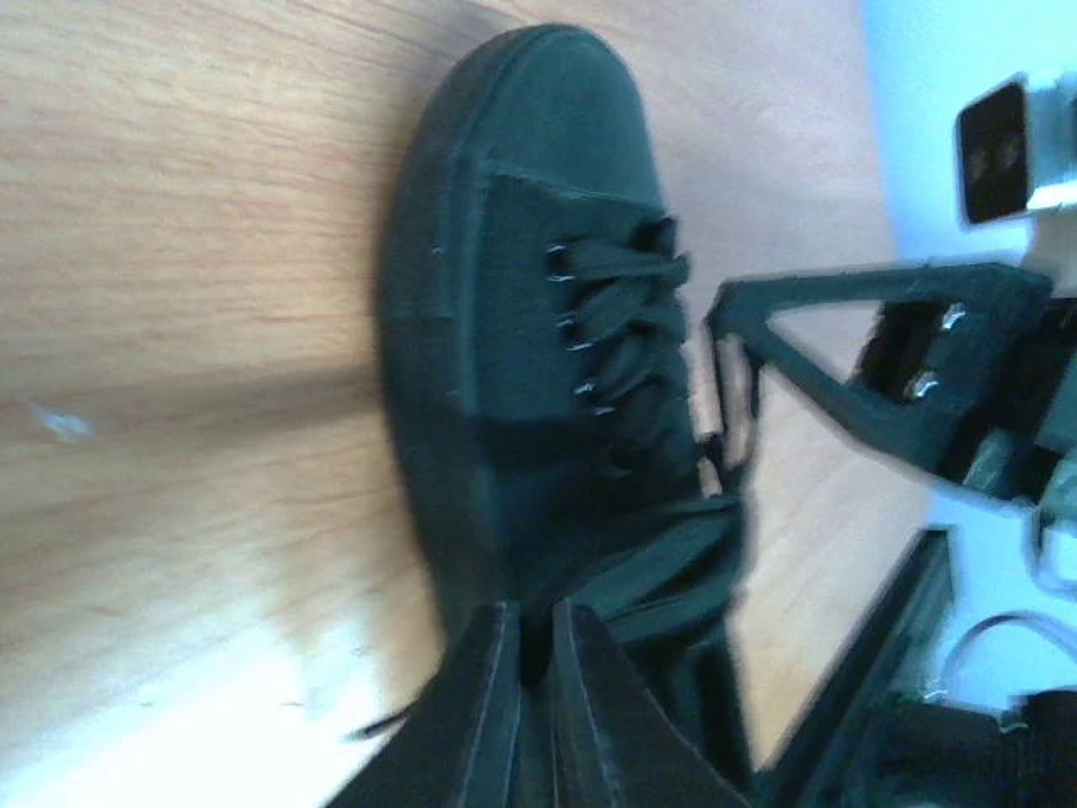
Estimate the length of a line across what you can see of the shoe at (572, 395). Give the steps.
Physical span ≈ 7.6 cm
Endpoints: (392, 436), (685, 371)
Span in pixels = √((685 − 392)² + (436 − 371)²) = 300 px
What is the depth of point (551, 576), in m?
0.146
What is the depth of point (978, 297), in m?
0.185
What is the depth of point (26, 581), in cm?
10.5
